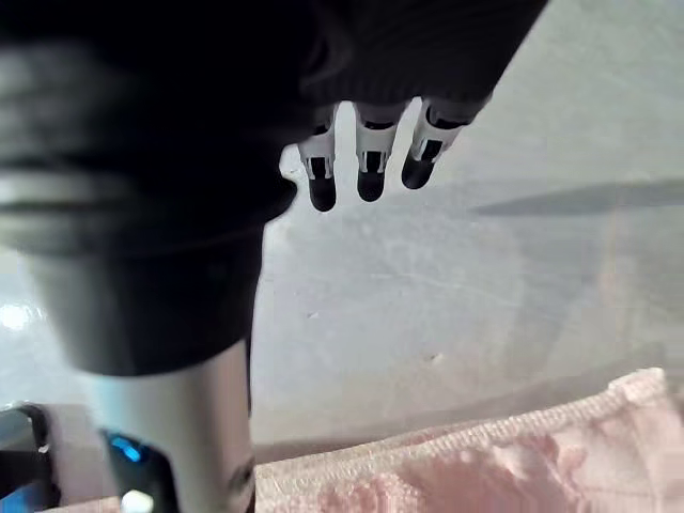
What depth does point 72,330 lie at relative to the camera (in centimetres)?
5.2

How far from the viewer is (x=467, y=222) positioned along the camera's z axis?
0.198m

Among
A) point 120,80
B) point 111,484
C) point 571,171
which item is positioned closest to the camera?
point 120,80

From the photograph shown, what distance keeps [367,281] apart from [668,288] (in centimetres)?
18.7

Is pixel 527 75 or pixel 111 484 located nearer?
pixel 111 484

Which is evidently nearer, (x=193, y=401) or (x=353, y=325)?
(x=193, y=401)

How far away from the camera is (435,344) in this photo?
0.617 feet

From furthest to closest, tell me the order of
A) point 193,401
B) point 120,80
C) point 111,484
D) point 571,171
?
point 571,171
point 111,484
point 193,401
point 120,80

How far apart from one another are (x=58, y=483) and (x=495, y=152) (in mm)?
318

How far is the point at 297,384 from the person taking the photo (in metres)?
0.184

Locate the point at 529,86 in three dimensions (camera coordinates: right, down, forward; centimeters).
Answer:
(12.7, -11.7, 20.9)

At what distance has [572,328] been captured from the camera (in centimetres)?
19.2

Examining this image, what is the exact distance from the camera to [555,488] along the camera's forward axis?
0.180m

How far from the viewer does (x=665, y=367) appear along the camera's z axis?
0.192 meters

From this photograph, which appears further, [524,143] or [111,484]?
[524,143]

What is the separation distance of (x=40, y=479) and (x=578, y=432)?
29.8 centimetres

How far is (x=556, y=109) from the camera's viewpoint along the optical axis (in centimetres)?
20.8

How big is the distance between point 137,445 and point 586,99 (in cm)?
28.7

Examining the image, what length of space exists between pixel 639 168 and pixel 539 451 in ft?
0.611

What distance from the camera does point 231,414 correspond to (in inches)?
2.67

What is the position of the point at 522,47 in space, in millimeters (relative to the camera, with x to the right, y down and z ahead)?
(125, -144, 213)

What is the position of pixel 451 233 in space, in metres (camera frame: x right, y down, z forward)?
(0.072, -0.021, 0.197)
